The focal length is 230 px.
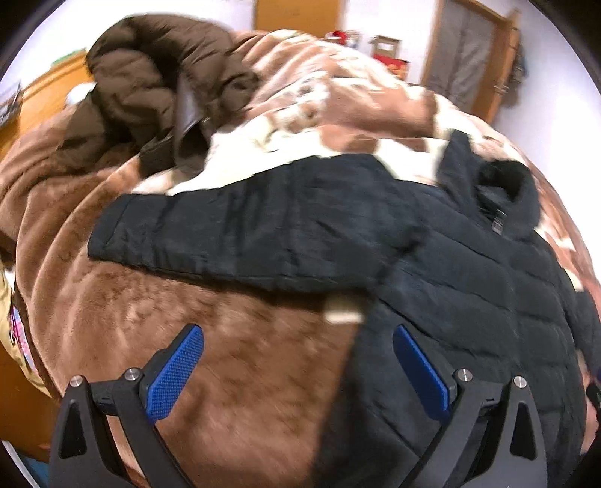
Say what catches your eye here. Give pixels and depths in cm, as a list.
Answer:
- black jacket [432, 262]: 22.0 cm

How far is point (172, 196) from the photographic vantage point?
271 millimetres

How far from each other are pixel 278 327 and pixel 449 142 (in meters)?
0.458

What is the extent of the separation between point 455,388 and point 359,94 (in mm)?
600

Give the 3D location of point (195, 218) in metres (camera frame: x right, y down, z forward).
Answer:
(-0.117, -0.045, 0.245)

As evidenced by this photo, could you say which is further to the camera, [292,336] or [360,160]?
[360,160]

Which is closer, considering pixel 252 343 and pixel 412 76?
pixel 252 343

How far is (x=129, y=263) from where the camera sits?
22.4 cm

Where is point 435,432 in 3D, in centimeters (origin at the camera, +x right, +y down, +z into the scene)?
(10.2, 12.8, 10.9)

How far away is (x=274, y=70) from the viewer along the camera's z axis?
48.4cm

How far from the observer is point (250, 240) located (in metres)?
0.223

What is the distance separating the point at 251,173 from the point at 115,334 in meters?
0.287

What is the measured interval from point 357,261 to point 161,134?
1.276 ft

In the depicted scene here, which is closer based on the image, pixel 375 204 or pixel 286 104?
pixel 375 204

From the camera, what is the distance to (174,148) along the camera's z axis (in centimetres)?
28.8

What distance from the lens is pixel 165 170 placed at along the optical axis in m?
0.335

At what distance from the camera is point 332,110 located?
0.460 meters

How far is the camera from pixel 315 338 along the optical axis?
20.4cm
